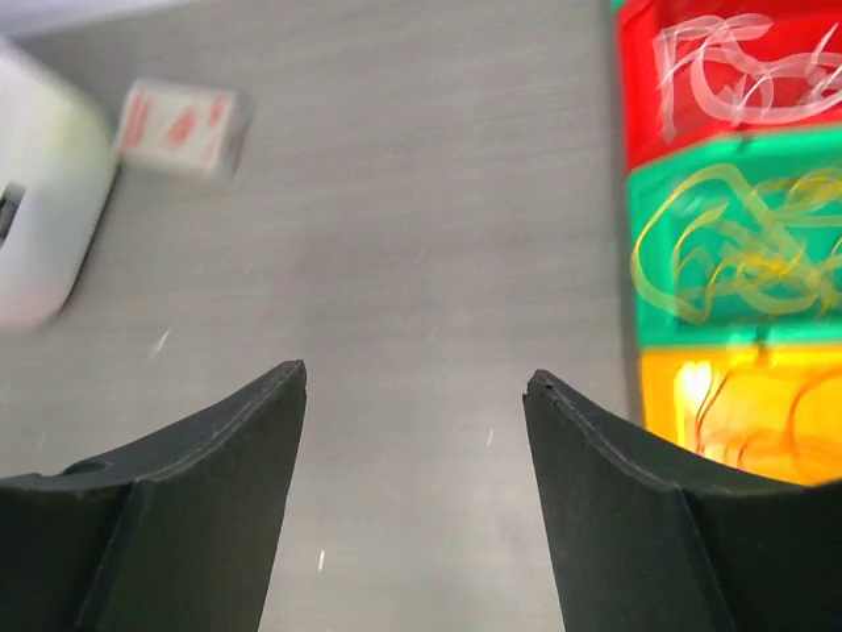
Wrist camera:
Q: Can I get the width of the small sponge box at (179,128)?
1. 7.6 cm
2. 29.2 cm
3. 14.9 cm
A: 1
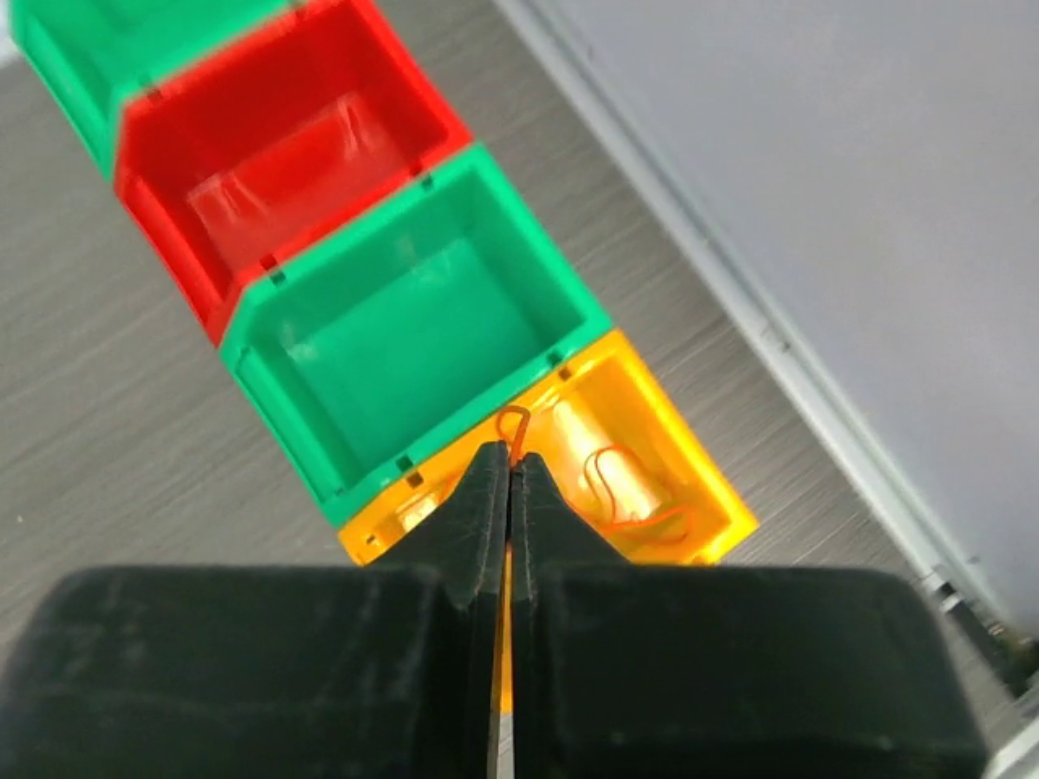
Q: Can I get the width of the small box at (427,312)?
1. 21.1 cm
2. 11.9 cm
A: 2
